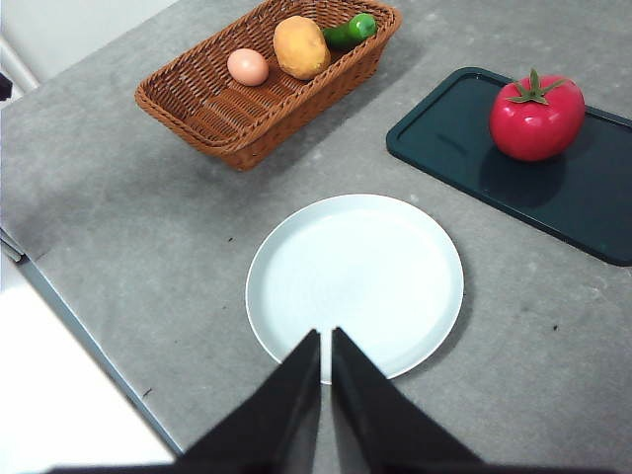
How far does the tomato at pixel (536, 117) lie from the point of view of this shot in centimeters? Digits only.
38.9
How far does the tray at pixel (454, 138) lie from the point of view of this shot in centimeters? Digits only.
47.3
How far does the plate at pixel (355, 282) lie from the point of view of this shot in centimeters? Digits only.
39.4
